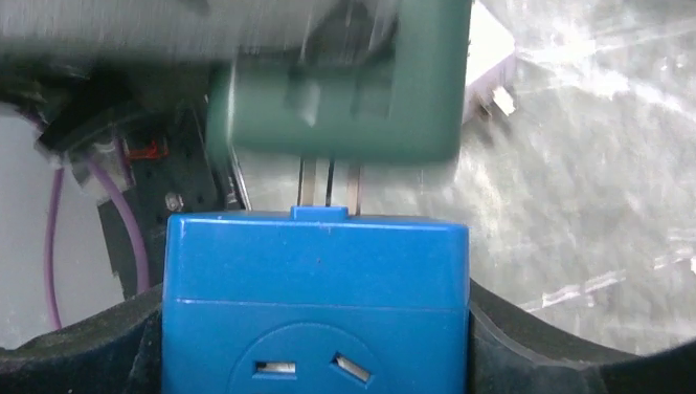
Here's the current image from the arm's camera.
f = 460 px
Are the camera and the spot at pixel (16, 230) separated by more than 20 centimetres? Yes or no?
Yes

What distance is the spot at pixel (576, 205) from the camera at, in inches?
That's 11.2 inches.

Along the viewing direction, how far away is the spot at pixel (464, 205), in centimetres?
It's roughly 30.5 centimetres from the lens.

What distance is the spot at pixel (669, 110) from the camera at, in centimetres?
Depth: 27.9 centimetres.

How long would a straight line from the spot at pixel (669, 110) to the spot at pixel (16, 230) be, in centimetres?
Somewhere around 52.9 centimetres.

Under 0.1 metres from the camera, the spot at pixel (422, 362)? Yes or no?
Yes

